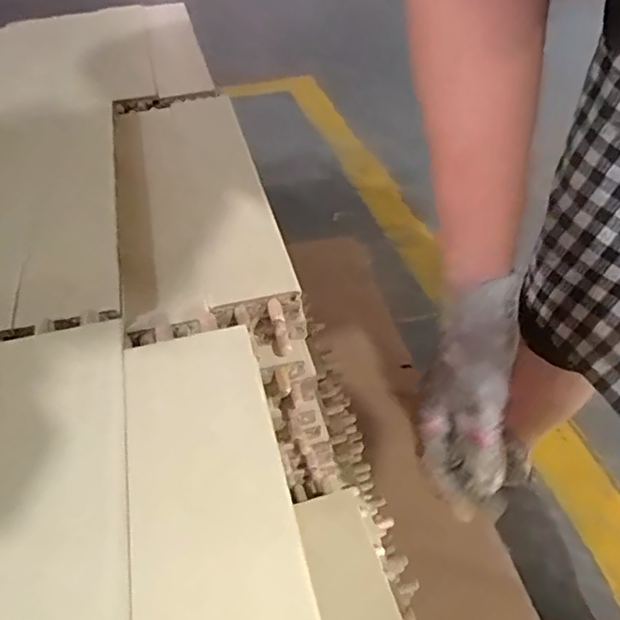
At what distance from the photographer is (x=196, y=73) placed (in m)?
0.684

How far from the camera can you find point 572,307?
1.824 feet

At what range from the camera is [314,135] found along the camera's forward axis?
75.49 inches

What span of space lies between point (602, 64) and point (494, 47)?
0.696 feet

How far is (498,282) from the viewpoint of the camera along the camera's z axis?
0.356 metres

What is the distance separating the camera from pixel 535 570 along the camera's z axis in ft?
2.760

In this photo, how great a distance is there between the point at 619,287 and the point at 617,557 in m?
0.570

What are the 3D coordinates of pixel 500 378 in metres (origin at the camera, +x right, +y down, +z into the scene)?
(0.115, 0.042, 0.352)

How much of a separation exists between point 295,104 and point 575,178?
4.996 feet

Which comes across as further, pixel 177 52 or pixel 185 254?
pixel 177 52

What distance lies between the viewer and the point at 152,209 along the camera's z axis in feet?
1.348

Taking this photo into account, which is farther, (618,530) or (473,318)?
(618,530)

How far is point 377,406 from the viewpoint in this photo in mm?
873

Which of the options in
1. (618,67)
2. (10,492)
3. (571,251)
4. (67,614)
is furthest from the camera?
(571,251)

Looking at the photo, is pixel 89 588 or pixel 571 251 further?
pixel 571 251

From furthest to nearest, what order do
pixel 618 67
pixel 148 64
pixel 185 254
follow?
pixel 148 64
pixel 618 67
pixel 185 254

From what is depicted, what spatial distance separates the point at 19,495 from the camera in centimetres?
20.5

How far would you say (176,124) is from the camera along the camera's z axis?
513 mm

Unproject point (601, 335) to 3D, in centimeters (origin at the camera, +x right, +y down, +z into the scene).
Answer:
(27.2, 2.3, 54.2)

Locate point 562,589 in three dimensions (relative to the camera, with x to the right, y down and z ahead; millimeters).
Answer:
(354, 393, 816)

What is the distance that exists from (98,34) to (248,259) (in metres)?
0.470

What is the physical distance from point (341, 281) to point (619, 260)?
592 millimetres

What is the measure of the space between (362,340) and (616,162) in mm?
512
